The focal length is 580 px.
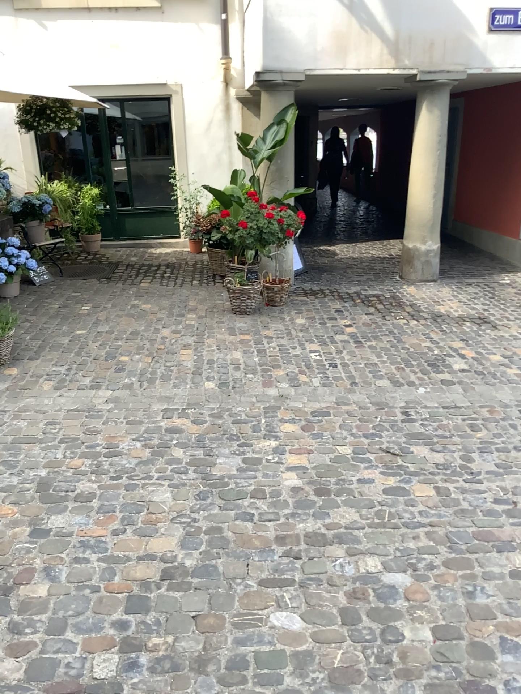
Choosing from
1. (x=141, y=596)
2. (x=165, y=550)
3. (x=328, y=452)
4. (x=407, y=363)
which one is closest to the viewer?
(x=141, y=596)

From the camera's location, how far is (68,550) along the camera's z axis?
2287 mm

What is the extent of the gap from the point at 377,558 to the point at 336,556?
6.3 inches

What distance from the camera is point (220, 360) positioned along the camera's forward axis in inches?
173

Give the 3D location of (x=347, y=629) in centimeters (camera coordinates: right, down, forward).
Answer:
(30, 98, 195)

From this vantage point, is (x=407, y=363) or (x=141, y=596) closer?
(x=141, y=596)

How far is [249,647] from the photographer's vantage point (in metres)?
1.87

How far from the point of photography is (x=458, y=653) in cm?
185

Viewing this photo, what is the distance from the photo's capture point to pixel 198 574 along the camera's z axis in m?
2.18

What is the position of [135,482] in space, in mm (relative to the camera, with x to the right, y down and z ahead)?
(-593, 687, 2766)

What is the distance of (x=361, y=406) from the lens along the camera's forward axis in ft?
12.0

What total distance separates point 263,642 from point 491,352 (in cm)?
336

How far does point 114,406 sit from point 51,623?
5.71 ft

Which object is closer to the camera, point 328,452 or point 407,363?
point 328,452

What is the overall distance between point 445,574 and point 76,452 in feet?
6.18

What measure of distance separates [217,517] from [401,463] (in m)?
1.04

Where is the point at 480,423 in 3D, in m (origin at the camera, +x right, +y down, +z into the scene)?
(1.32, 0.50, 3.44)

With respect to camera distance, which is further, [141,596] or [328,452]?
[328,452]

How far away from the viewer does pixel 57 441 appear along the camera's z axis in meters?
3.14

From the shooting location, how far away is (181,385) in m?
3.94

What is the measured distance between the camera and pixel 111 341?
4781 mm

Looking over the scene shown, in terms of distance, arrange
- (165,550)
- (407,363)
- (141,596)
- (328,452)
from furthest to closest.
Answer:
(407,363) → (328,452) → (165,550) → (141,596)

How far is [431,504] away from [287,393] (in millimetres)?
1398
